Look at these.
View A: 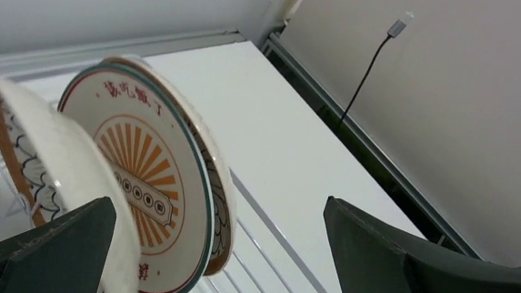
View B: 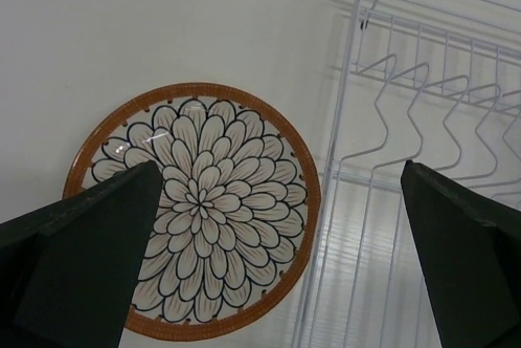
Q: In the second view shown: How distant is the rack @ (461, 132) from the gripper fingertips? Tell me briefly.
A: From the fingertips, the distance to the rack @ (461, 132) comes to 334 millimeters.
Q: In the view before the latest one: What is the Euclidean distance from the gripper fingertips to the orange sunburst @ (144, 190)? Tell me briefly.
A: Measured from the fingertips, the orange sunburst @ (144, 190) is 150 millimeters away.
